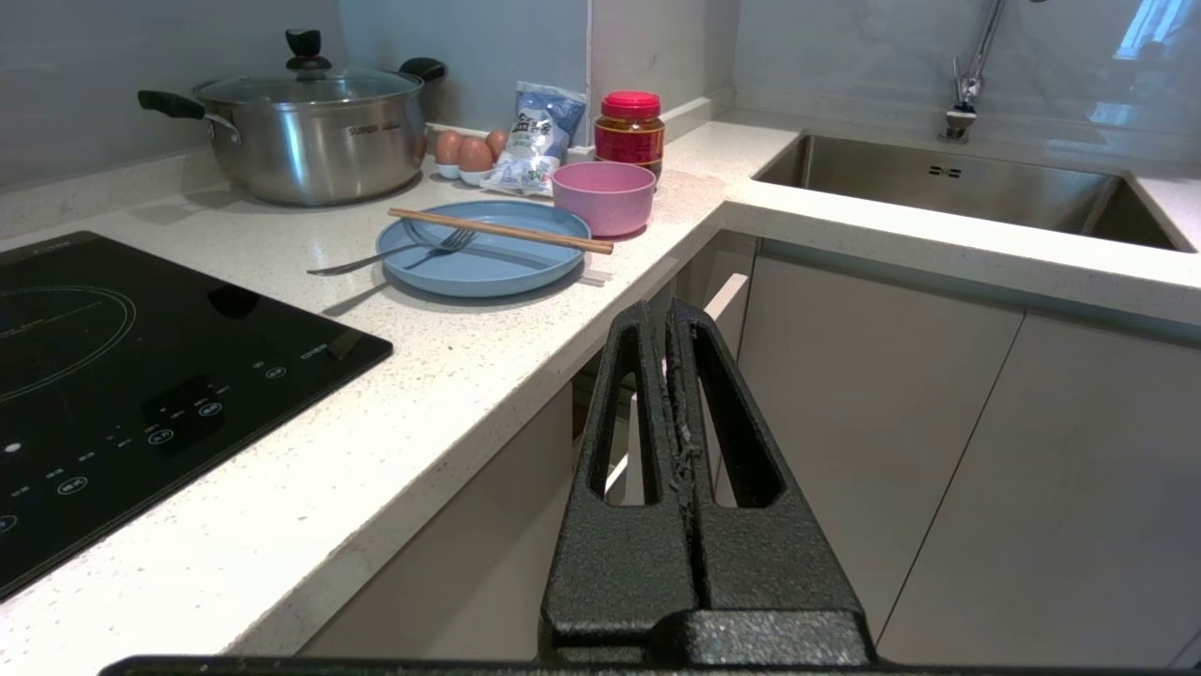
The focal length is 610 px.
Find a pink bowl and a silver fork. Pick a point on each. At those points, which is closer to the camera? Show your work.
Pink bowl: pixel (603, 194), depth ≈ 62.3 cm
Silver fork: pixel (367, 262), depth ≈ 52.0 cm
Comparison: 52.0 < 62.3
Answer: silver fork
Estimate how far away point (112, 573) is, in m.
0.286
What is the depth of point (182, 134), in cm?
73.2
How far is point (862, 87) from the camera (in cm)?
112.9
